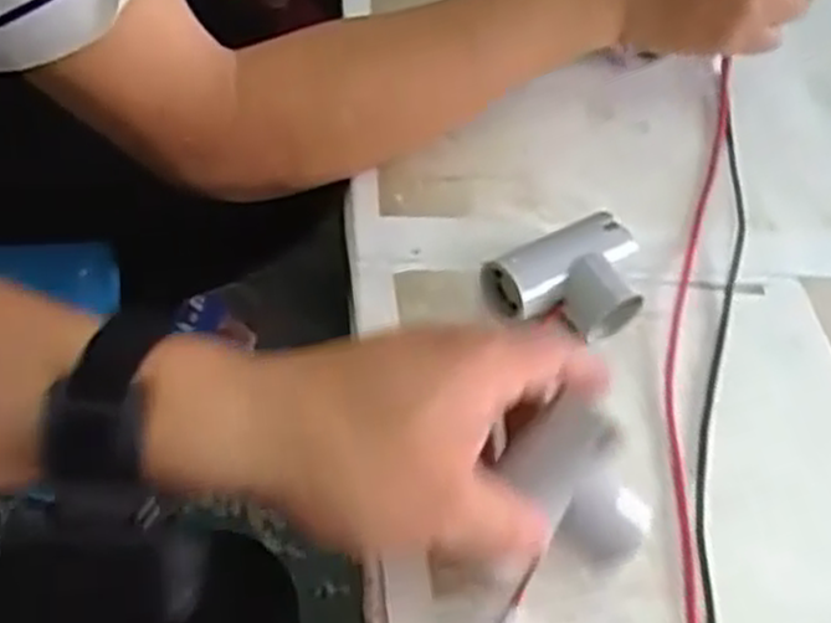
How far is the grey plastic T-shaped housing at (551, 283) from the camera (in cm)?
46.1
